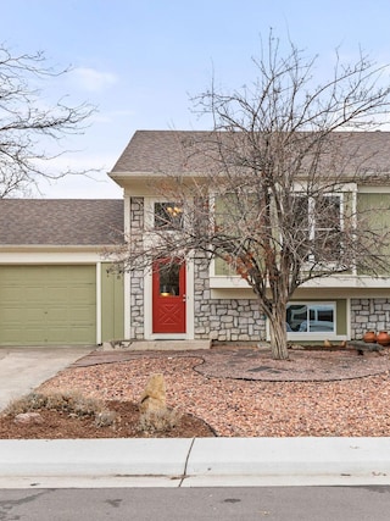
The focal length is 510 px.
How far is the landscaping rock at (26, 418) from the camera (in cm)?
626.6
